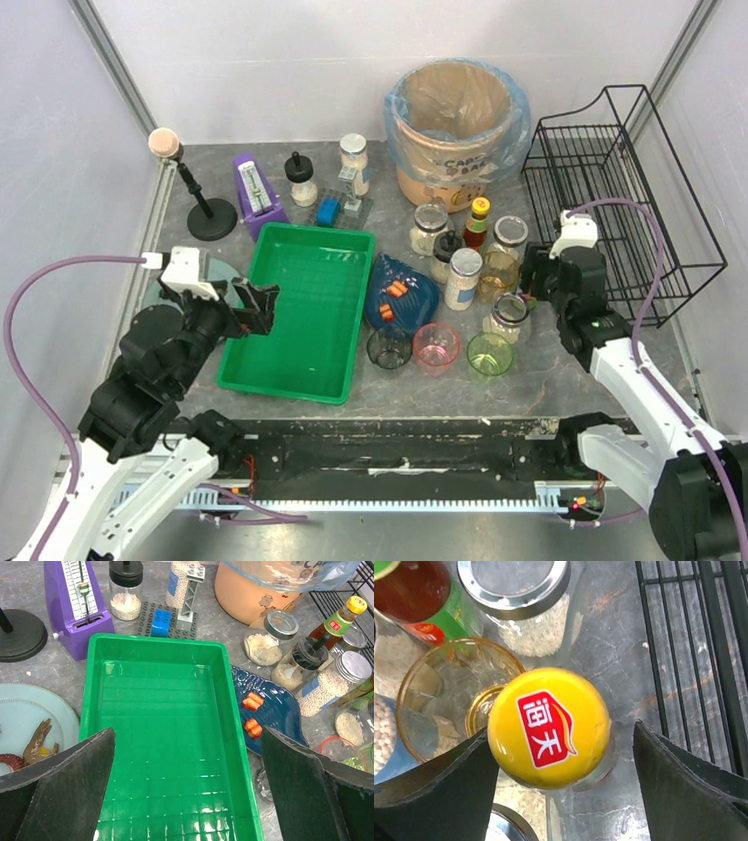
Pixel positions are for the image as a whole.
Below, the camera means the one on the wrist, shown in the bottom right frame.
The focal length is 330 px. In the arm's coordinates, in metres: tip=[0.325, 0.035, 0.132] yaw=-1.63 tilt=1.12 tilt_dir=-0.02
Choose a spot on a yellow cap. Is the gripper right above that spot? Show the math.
Yellow cap: at (549, 726)
Going straight down, the gripper lands at: (566, 730)
Error right in the image ≈ 0.001 m
Error up in the image ≈ -0.007 m
Image right, in the arm's axes = (cos(yaw), sin(yaw)) = (cos(-1.63), sin(-1.63)) = (-0.059, -0.998)
Image up, in the arm's axes = (-sin(yaw), cos(yaw)) = (0.998, -0.059)
Move = error right · image right + error up · image up = 0.001 · (-0.059, -0.998) + (-0.007) · (0.998, -0.059) = (-0.007, -0.001) m
Goal = tip + move = (0.325, 0.035) + (-0.007, -0.001) = (0.318, 0.034) m
Length of the move = √((-0.007)² + (-0.001)²) = 0.007 m
Lined up (within 0.02 m)? 0.007 < 0.02, so yes
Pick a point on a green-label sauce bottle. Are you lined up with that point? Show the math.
Green-label sauce bottle: at (396, 572)
Going straight down, the gripper lands at: (566, 730)
Error right in the image ≈ -0.092 m
Error up in the image ≈ 0.086 m
Image right, in the arm's axes = (cos(yaw), sin(yaw)) = (cos(-1.63), sin(-1.63)) = (-0.059, -0.998)
Image up, in the arm's axes = (-sin(yaw), cos(yaw)) = (0.998, -0.059)
Move = error right · image right + error up · image up = -0.092 · (-0.059, -0.998) + 0.086 · (0.998, -0.059) = (0.091, 0.087) m
Goal = tip + move = (0.325, 0.035) + (0.091, 0.087) = (0.416, 0.122) m
Length of the move = √(0.091² + 0.087²) = 0.126 m
Lined up (within 0.02 m)? 0.126 ≥ 0.02, so no
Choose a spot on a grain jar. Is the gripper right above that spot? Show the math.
Grain jar: at (519, 579)
Going straight down, the gripper lands at: (566, 730)
Error right in the image ≈ -0.030 m
Error up in the image ≈ 0.092 m
Image right, in the arm's axes = (cos(yaw), sin(yaw)) = (cos(-1.63), sin(-1.63)) = (-0.059, -0.998)
Image up, in the arm's axes = (-sin(yaw), cos(yaw)) = (0.998, -0.059)
Move = error right · image right + error up · image up = -0.030 · (-0.059, -0.998) + 0.092 · (0.998, -0.059) = (0.094, 0.025) m
Goal = tip + move = (0.325, 0.035) + (0.094, 0.025) = (0.419, 0.060) m
Length of the move = √(0.094² + 0.025²) = 0.097 m
Lined up (within 0.02 m)? 0.097 ≥ 0.02, so no
